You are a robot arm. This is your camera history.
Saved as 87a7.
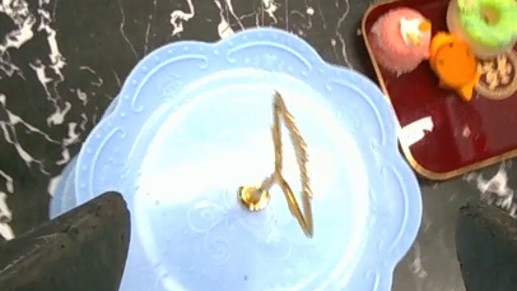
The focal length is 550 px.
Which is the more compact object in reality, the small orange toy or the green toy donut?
the small orange toy

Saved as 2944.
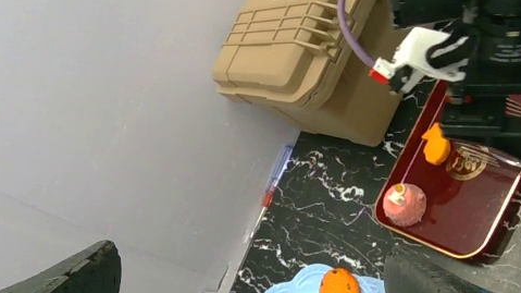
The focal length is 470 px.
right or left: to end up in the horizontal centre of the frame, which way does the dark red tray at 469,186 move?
left

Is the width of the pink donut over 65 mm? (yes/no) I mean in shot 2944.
no

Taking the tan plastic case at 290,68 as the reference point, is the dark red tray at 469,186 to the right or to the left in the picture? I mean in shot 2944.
right

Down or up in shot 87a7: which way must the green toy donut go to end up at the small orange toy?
down

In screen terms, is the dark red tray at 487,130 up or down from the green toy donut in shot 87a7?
down

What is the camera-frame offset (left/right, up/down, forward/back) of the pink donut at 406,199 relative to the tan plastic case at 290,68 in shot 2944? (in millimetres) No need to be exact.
right by 145 mm, down by 160 mm, forward by 10 mm

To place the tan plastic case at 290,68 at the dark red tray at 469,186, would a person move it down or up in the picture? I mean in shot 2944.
down

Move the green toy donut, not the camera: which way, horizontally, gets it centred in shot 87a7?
left

